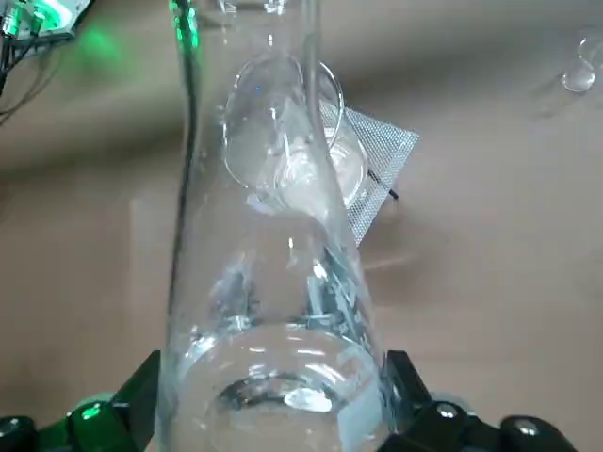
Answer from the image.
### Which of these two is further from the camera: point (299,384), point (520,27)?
Point (520,27).

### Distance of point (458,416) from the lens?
9.4 centimetres.

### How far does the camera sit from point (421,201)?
43.1 centimetres.

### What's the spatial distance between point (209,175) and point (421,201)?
25.9 centimetres.

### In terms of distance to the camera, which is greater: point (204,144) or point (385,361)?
Point (204,144).

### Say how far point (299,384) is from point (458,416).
6.3 centimetres.

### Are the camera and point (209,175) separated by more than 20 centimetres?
Yep.

